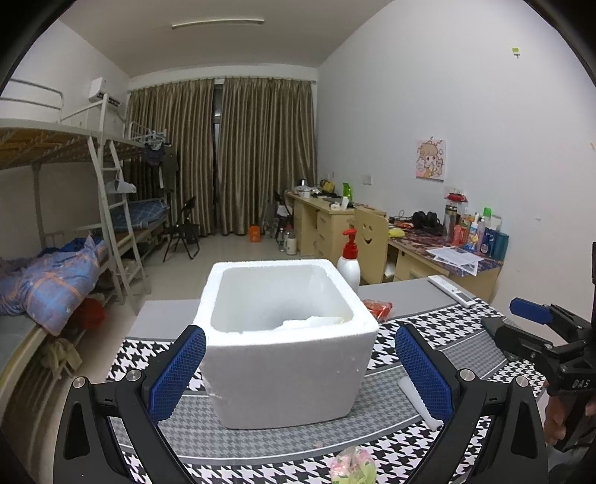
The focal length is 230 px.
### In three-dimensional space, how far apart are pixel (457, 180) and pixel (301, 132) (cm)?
297.8 cm

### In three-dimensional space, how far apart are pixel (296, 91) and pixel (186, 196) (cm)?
258.9 cm

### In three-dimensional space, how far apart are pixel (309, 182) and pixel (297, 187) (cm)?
63.9 cm

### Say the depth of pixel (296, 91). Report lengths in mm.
3172 mm

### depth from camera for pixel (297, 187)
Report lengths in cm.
325.3 cm

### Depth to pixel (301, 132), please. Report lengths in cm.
346.8 cm

